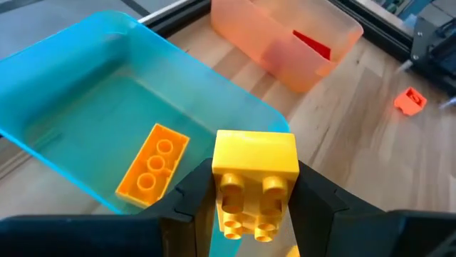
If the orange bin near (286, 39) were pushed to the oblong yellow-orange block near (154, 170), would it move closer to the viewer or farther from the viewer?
closer
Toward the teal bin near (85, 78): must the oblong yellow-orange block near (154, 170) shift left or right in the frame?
left
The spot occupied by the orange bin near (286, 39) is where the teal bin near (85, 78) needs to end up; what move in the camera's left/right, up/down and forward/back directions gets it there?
right 0.197 m, then up 0.056 m, then forward 0.053 m
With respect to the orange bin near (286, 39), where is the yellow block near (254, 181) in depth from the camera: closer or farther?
closer
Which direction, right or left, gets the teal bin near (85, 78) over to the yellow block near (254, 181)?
right
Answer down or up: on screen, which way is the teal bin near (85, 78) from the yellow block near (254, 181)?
up
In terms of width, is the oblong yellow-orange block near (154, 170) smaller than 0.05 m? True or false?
true
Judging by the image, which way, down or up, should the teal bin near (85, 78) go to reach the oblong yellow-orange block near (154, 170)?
down
